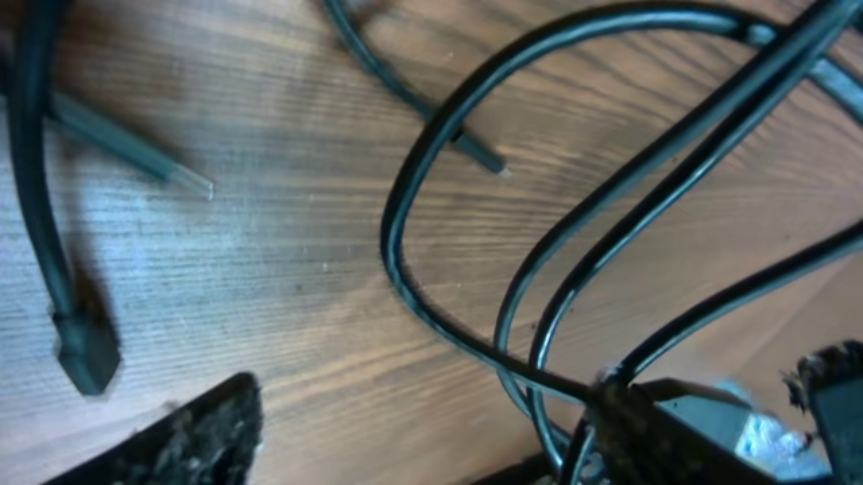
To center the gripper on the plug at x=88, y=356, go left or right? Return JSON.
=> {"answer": "left"}
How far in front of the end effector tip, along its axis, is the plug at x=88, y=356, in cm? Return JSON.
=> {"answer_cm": 1.8}
